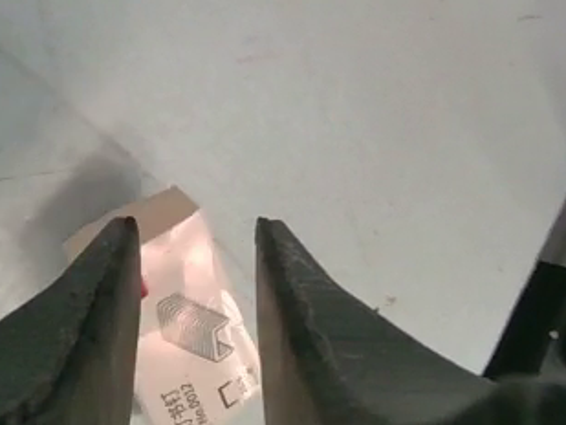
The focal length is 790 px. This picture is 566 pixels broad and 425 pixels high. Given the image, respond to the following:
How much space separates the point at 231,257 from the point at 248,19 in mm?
62

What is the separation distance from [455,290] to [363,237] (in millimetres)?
60

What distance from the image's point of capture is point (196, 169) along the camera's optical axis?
0.196 metres

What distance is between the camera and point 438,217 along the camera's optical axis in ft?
0.904

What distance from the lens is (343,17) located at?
0.732ft

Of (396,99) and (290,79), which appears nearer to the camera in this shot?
(290,79)

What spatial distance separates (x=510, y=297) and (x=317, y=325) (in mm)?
243

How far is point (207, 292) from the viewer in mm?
177

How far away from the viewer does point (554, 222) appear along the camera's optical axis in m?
0.347

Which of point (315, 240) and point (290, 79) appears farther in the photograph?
point (315, 240)

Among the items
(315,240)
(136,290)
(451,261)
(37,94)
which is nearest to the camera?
(136,290)

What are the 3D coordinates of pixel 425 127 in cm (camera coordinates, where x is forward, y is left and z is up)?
(26.1, -4.6, 2.8)

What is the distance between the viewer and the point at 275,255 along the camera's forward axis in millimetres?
119

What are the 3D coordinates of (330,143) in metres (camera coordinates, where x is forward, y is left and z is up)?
(0.230, -0.013, 0.020)

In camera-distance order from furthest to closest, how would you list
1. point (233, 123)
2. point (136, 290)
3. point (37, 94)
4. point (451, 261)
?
point (451, 261)
point (233, 123)
point (37, 94)
point (136, 290)

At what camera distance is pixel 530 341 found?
34.9 centimetres

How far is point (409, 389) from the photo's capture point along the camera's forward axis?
0.243 ft

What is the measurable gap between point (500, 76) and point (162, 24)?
0.151 metres

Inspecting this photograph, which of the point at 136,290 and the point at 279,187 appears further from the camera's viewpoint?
the point at 279,187

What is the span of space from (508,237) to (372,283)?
0.262 feet

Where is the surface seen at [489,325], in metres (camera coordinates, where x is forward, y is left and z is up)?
(0.314, -0.078, -0.042)

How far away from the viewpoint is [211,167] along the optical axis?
0.199m

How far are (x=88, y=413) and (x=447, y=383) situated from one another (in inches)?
1.38
